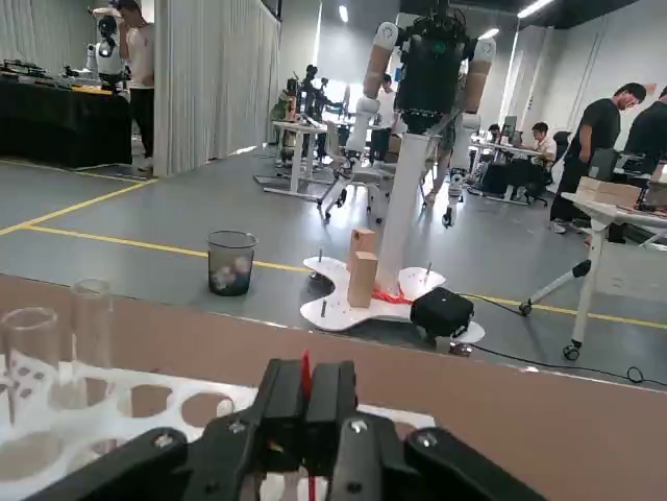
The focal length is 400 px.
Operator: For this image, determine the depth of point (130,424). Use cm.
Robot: 16.6 cm
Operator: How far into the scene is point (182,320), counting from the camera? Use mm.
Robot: 419 mm
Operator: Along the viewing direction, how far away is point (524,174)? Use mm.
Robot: 6140 mm
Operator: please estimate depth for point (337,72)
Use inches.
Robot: 265.3 in
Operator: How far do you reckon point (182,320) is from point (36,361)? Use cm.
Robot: 28.5 cm
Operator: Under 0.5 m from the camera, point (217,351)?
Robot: yes
